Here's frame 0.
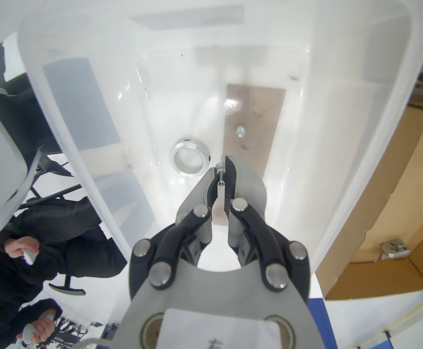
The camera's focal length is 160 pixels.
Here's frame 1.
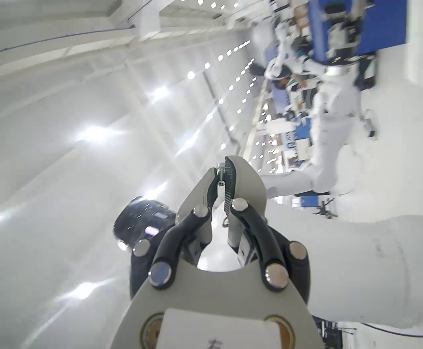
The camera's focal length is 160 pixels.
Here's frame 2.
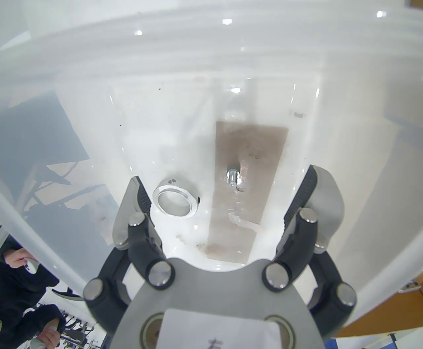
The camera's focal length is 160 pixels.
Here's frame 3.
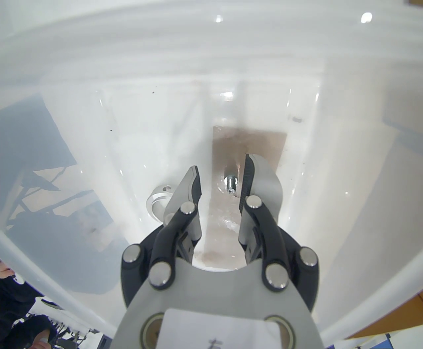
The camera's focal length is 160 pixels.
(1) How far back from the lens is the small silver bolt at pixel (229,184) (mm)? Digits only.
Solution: 140
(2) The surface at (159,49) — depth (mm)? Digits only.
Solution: 101
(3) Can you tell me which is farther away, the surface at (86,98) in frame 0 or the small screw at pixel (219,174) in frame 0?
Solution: surface at (86,98) in frame 0
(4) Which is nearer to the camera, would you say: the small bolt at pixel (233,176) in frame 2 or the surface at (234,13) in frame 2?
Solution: surface at (234,13) in frame 2
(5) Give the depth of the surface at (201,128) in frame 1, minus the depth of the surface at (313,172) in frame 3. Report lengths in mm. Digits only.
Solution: 4624
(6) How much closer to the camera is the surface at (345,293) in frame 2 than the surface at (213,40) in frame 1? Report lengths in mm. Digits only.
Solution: 5151
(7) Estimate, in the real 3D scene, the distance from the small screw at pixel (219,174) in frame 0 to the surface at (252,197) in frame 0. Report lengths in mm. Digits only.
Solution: 34
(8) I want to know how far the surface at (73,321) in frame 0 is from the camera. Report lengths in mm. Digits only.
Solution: 3667
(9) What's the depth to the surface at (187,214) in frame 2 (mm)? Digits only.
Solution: 179
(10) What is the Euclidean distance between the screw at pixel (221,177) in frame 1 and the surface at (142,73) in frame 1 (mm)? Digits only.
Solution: 4005
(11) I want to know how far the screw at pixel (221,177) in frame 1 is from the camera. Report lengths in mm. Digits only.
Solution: 124
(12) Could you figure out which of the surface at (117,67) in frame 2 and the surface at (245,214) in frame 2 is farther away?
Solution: surface at (245,214) in frame 2
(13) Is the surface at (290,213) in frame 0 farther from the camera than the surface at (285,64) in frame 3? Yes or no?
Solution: Yes
